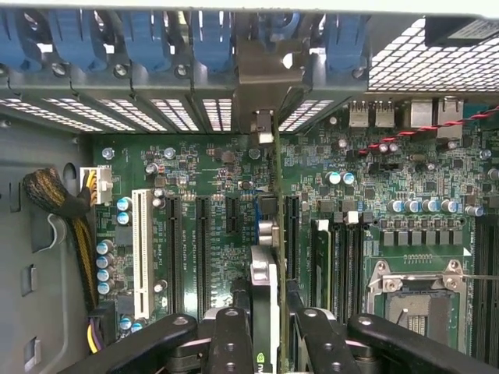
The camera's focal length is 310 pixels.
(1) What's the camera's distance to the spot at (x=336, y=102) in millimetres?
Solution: 128
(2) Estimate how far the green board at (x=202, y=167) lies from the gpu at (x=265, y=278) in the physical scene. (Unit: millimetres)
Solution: 109
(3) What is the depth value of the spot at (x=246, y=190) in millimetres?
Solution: 217
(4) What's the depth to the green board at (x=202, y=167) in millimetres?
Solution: 214
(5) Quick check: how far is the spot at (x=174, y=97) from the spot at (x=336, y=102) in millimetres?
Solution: 66
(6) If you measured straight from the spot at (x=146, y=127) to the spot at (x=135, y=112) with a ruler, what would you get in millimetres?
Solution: 44
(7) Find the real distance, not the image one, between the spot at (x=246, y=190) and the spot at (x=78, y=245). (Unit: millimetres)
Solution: 116
